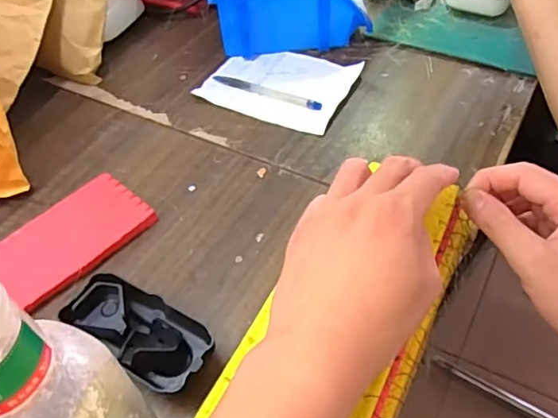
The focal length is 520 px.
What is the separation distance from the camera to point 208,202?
1.537ft

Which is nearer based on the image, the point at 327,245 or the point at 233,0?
the point at 327,245

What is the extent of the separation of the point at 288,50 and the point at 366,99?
11.8 cm

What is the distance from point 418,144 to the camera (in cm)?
50.1

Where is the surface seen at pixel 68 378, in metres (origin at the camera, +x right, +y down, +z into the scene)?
(-0.088, 0.071, 0.226)

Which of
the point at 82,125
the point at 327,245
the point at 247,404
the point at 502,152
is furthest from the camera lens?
the point at 82,125

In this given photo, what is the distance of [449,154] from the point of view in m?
0.488

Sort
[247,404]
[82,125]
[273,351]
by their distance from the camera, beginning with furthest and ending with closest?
[82,125] > [273,351] > [247,404]

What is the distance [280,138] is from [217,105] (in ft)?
0.283

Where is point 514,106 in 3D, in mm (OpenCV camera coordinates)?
(239, -104, 520)

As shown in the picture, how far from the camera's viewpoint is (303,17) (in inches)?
22.54

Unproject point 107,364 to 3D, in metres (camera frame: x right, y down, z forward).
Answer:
(-0.079, 0.072, 0.249)

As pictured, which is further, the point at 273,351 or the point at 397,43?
the point at 397,43

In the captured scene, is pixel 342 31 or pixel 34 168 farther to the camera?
pixel 342 31

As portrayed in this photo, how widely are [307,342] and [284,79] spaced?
388 millimetres

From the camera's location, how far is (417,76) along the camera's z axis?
1.851ft

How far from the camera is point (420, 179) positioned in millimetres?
301

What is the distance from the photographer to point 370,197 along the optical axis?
11.31 inches

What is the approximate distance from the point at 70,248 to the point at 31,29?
25.2cm

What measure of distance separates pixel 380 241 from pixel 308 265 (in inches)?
1.62

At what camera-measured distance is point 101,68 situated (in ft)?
1.954

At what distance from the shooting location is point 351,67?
0.569 m

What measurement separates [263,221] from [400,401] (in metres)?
0.194
